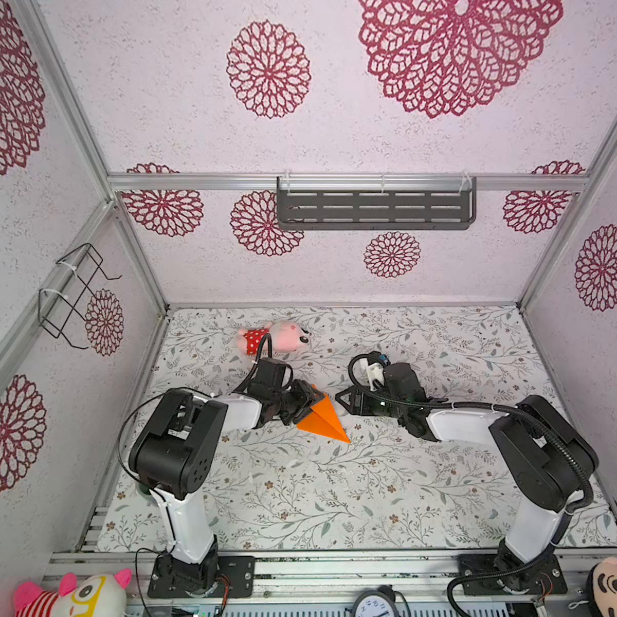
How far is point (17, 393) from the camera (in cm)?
69.7
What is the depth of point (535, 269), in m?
1.18
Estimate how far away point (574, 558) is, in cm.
79.0
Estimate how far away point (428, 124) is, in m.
0.87
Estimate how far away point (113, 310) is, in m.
1.02
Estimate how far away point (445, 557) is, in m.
0.79
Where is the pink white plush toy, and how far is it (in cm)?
(96, 595), 67.1 cm
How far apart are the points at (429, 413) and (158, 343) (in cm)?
86.4
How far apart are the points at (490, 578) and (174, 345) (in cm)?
98.1
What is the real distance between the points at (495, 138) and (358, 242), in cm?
42.3
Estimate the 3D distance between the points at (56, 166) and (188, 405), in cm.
61.8
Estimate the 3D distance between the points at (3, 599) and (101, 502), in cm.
22.7
